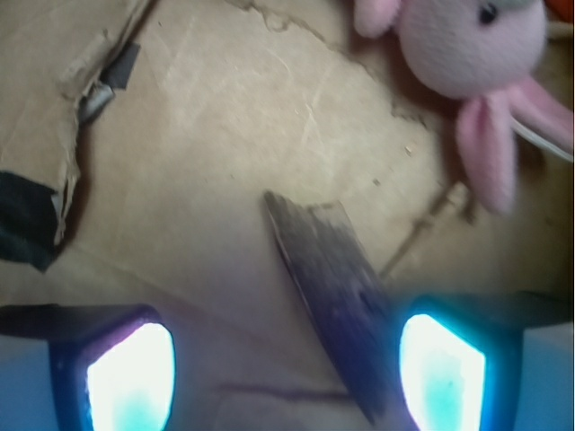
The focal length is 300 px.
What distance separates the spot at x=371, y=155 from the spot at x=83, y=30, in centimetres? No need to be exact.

It comes to 9 cm.

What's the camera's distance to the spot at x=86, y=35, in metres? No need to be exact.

Approximately 0.08 m.

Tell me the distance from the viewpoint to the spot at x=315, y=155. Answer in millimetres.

About 90 mm from the camera.

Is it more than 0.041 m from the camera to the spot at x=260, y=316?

Yes.

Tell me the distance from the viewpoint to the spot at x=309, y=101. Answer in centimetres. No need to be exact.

The camera is 9 cm from the spot at x=309, y=101.

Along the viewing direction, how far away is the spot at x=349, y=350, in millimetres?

85 mm from the camera.

